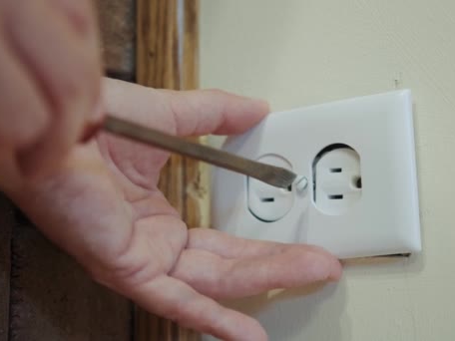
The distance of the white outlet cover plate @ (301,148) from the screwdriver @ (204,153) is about 90 mm.
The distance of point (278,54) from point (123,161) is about 97 mm.
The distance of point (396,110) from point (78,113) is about 171 mm.
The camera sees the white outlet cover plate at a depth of 423 mm.
